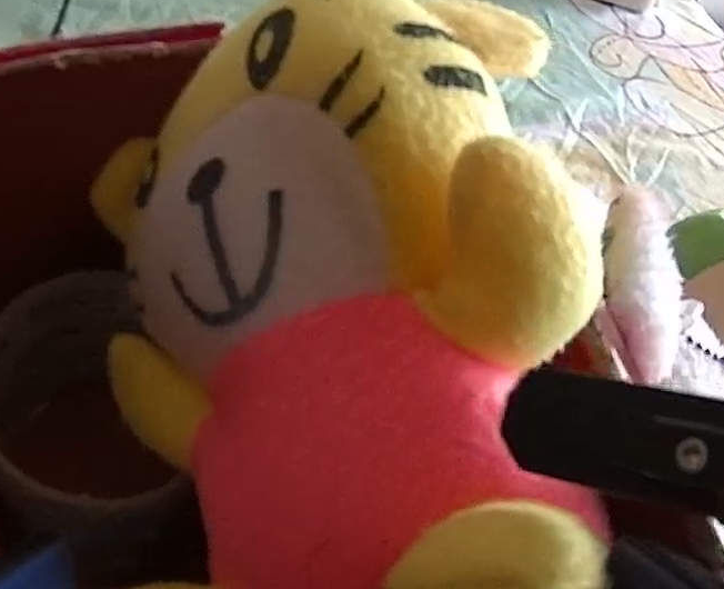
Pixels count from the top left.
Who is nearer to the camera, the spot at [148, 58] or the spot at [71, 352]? That would be the spot at [148, 58].
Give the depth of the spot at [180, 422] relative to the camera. Its depth is about 203 mm.
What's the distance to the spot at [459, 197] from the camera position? I'd say 159 mm.
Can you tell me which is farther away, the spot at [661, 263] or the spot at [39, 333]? the spot at [39, 333]
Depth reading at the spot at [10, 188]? Looks like 233 mm.
